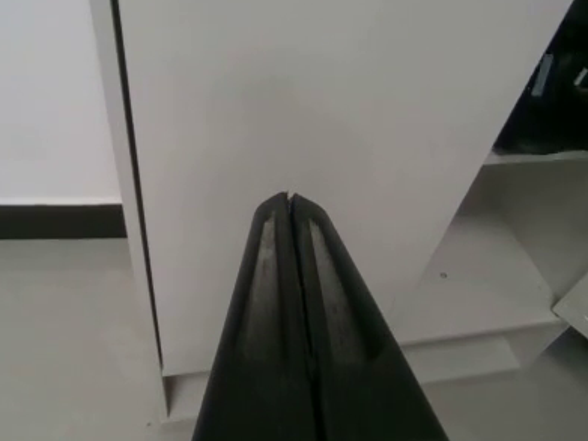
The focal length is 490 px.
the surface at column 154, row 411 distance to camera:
19 in
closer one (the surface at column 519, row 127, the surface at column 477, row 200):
the surface at column 519, row 127
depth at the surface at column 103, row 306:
21 in
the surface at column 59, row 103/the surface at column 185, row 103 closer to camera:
the surface at column 185, row 103
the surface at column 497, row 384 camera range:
22 in
